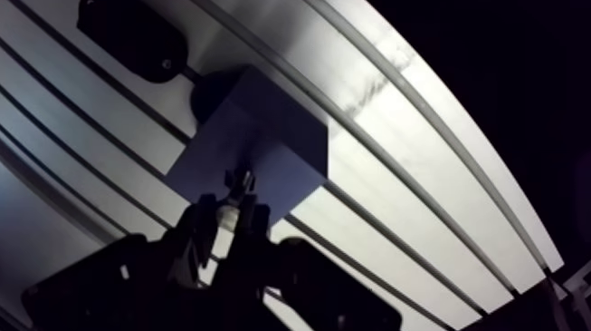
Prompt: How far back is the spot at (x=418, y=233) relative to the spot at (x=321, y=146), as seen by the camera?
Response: The spot at (x=418, y=233) is farther by 3.1 in.

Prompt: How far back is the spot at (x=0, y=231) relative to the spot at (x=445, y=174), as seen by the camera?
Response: The spot at (x=0, y=231) is farther by 3.9 in.

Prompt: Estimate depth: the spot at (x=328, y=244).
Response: Maybe 12.9 in.

